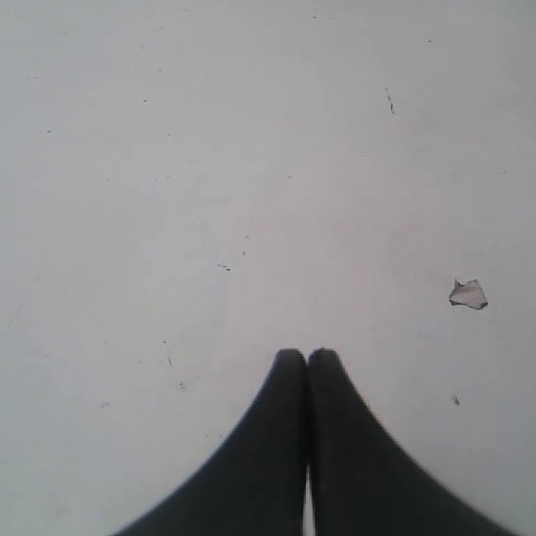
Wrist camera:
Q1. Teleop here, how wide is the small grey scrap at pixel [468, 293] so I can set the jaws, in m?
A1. 0.018 meters

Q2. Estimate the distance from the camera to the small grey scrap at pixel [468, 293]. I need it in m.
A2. 0.314 meters

